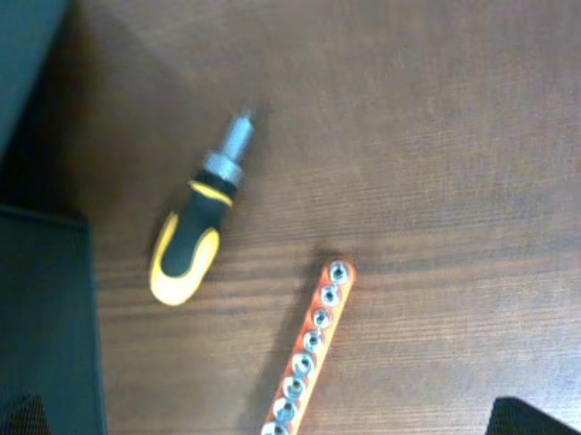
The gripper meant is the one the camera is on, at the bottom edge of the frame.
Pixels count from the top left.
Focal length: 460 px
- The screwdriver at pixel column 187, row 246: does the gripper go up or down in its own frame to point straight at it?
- down
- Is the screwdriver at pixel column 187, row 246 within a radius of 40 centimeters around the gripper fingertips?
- yes
